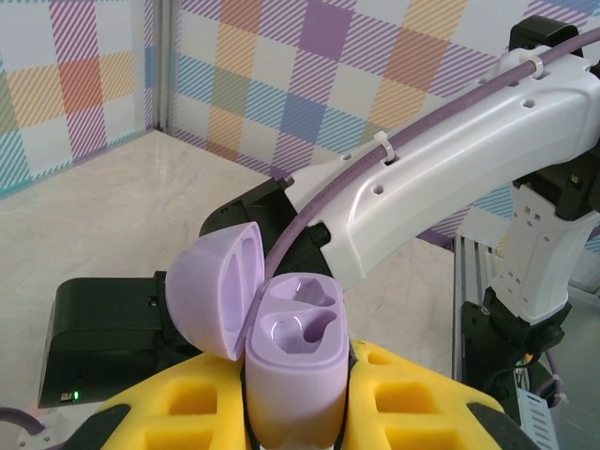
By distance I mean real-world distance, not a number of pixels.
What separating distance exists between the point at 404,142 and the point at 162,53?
76.0cm

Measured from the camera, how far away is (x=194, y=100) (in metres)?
0.860

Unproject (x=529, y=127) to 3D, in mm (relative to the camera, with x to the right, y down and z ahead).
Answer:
(125, -52, 194)

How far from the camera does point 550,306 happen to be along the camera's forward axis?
1.313ft

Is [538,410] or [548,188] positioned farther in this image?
[538,410]

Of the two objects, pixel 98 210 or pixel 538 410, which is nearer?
pixel 538 410

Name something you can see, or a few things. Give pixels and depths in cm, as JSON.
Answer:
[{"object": "purple charging case", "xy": [295, 370], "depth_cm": 6.2}]

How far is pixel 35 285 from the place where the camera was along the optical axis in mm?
454

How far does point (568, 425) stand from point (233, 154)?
78.6cm

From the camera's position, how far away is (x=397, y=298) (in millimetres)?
590

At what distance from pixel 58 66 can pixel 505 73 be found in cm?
66.9

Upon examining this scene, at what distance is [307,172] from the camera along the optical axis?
21.6cm

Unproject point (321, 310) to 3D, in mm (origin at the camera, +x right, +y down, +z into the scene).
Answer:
(5, 17, 76)

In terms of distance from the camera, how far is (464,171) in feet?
0.648

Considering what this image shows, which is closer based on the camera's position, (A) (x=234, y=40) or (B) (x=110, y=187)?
(B) (x=110, y=187)

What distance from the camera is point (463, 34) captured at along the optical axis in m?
0.613

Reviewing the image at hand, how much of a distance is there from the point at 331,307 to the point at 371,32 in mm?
702

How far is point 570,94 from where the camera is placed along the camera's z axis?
0.190 m
